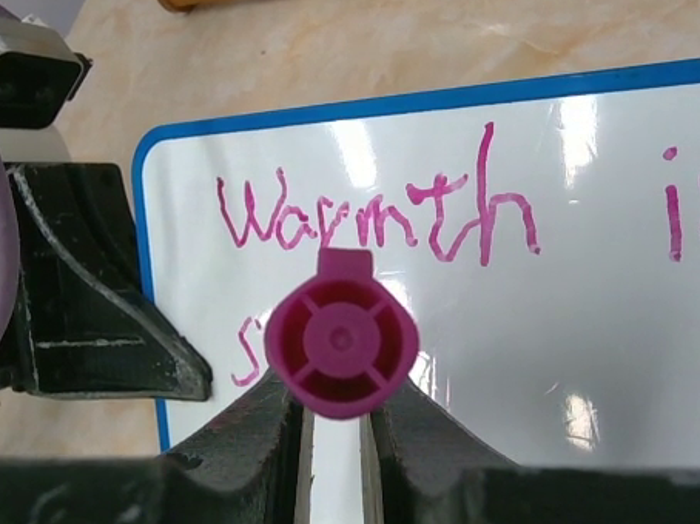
How wide is the magenta marker near (343, 342), so I know how far to open the claw?
A) 1.2 inches
B) 0.7 inches
Answer: B) 0.7 inches
Farther one, the whiteboard near (626, 304) or the magenta marker near (343, 342)?
A) the magenta marker
B) the whiteboard
Answer: B) the whiteboard
